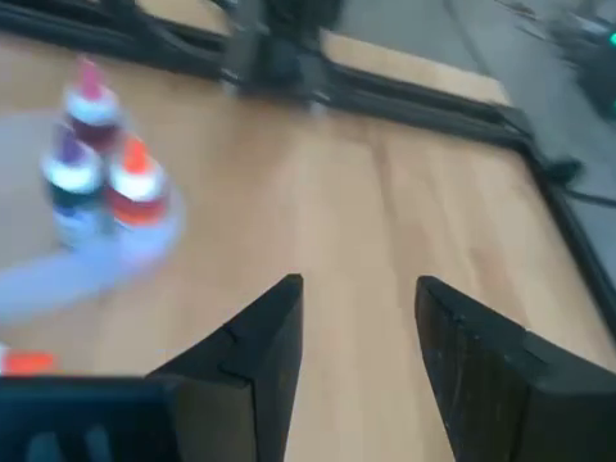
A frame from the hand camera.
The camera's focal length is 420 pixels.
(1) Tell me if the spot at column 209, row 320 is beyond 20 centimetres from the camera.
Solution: yes
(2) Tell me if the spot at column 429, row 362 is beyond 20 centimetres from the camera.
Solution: no
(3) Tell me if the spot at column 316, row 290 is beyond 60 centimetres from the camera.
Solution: no
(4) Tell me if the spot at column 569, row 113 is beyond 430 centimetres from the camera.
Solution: no
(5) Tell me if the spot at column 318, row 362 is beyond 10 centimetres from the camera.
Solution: yes
